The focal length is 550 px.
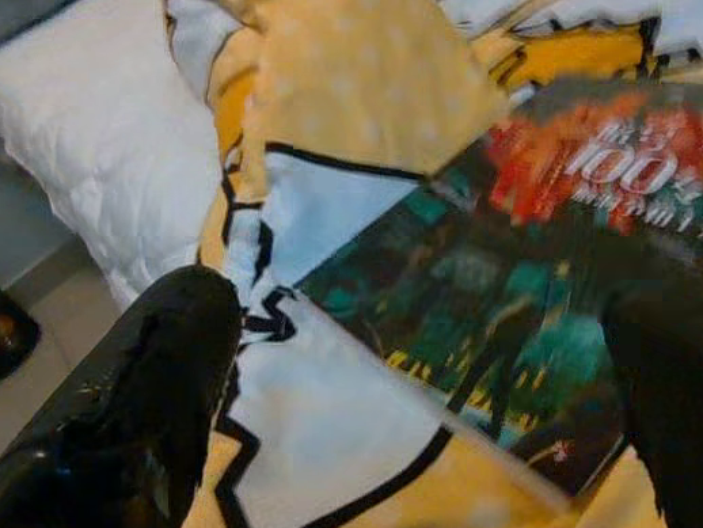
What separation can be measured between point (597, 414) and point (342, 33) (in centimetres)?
22.6

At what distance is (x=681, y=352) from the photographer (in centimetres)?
7.6

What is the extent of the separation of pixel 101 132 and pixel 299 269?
0.47 metres

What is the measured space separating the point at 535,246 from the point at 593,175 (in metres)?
0.05

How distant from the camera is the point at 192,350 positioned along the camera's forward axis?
0.263 feet

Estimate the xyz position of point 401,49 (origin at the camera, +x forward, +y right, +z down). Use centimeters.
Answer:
(29.4, 2.7, -11.6)

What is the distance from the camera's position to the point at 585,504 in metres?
0.16

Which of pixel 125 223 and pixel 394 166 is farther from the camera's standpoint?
pixel 125 223

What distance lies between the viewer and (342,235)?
0.26m

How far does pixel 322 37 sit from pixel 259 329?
0.16 m

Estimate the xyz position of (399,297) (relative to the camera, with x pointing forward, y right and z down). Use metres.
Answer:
(0.226, 0.020, 0.014)

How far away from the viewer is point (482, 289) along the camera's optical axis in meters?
0.22

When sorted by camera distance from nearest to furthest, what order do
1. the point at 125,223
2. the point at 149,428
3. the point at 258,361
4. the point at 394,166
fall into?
the point at 149,428 → the point at 258,361 → the point at 394,166 → the point at 125,223

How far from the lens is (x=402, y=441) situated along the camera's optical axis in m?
0.19

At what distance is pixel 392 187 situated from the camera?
10.58 inches

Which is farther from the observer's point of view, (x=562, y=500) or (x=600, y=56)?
(x=600, y=56)

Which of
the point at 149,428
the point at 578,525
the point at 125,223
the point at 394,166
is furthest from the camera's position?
the point at 125,223

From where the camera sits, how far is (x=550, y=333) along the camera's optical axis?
193 mm

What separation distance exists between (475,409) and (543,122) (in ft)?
0.53

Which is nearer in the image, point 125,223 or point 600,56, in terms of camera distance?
point 600,56

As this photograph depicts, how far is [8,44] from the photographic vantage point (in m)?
1.08

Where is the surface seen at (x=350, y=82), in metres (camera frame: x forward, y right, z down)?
(0.278, 0.000, -0.092)

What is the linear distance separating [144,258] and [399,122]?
0.807ft
